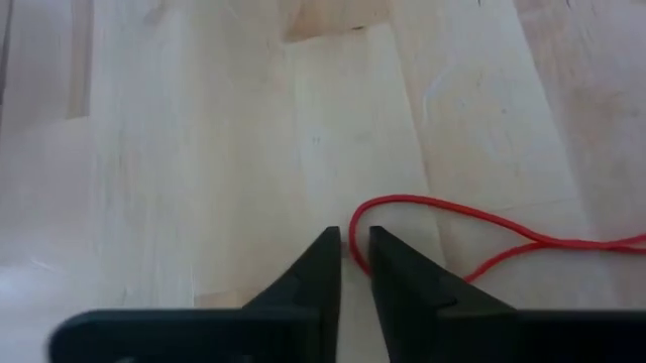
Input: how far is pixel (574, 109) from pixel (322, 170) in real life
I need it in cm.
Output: Roughly 7.8 cm in a straight line.
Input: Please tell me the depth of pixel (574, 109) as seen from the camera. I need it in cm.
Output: 9.6 cm or so.
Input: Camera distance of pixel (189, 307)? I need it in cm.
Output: Depth: 10.1 cm.
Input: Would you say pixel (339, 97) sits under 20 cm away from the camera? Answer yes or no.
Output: Yes.
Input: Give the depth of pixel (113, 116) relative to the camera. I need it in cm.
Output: Roughly 11.5 cm from the viewpoint.
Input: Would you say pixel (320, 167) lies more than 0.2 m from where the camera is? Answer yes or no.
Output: No.
